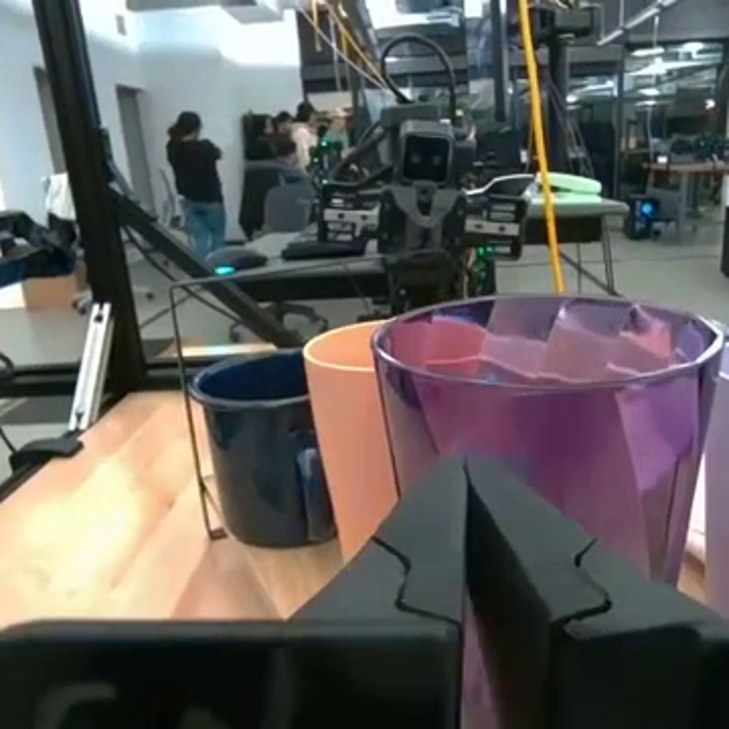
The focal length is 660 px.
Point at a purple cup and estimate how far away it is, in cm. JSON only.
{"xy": [586, 357], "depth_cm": 18.8}
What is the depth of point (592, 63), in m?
5.095
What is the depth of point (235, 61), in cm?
470.9
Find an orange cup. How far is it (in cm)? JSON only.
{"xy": [347, 418], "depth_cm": 25.4}
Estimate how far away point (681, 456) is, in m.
0.139
